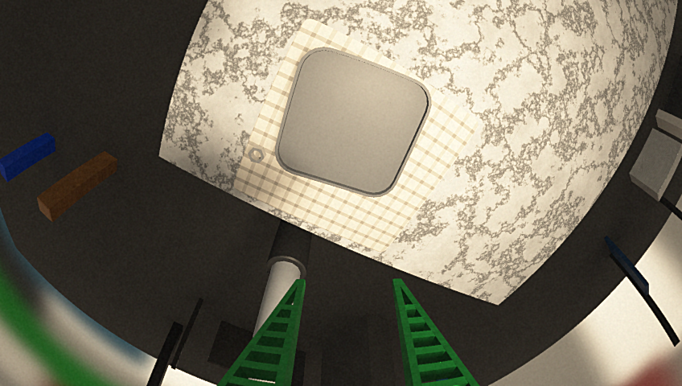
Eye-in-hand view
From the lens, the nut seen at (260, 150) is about 39.9 centimeters away.
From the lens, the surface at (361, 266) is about 146.5 centimeters away.
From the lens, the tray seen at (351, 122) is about 38.8 centimeters away.
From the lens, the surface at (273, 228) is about 133.2 centimeters away.
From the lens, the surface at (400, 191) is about 45.1 centimeters away.
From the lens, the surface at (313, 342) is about 195.0 centimeters away.
